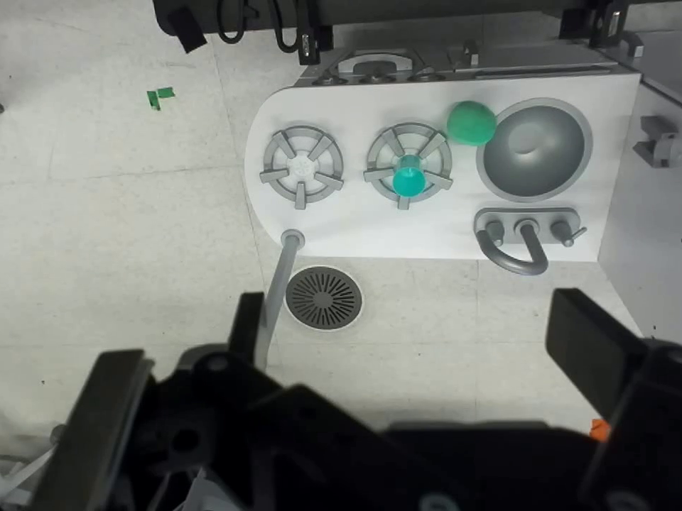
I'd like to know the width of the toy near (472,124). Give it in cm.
7.2 cm
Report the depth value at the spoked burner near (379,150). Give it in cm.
83.8 cm
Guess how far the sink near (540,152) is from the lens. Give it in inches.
31.9 in
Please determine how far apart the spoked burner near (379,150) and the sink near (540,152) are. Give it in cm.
24.9 cm
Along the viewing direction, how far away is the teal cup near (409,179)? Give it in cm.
81.9 cm
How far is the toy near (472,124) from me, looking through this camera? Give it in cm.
76.2 cm
